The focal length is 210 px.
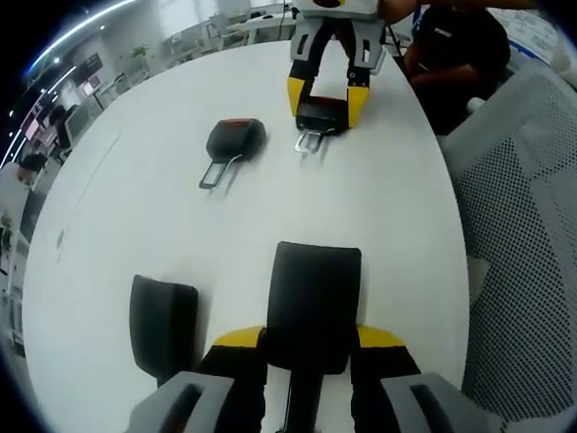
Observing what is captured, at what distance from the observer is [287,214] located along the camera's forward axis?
161 millimetres

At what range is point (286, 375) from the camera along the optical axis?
0.11m

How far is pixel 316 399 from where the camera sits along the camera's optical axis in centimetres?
8.7

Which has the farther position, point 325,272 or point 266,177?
point 266,177

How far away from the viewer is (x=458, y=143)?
6.44 inches

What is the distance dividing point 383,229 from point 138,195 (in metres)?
0.26

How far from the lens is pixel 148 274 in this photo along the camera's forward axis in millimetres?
148

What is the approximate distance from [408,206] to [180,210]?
0.662 feet

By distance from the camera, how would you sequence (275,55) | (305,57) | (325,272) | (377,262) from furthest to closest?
(275,55) → (305,57) → (377,262) → (325,272)

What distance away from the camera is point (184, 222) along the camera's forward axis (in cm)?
16.8

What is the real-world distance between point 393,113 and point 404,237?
17.0cm

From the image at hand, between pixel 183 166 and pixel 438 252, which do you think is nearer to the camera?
pixel 438 252

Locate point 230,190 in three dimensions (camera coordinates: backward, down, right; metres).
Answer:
(-0.178, -0.023, -0.051)

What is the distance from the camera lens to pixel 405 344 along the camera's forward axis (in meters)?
0.10

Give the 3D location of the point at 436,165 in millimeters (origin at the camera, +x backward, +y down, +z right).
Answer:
(-171, -55, 152)

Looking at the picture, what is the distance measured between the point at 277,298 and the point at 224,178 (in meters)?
0.12

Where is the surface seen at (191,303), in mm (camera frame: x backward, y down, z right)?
(-126, 60, -70)

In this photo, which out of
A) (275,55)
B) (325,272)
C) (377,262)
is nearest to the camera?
(325,272)

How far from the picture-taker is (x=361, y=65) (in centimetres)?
15.8

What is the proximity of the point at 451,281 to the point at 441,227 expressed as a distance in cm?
4.7

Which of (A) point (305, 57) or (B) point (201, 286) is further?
(A) point (305, 57)

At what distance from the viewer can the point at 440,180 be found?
0.16 metres

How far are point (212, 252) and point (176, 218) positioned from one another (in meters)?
0.06
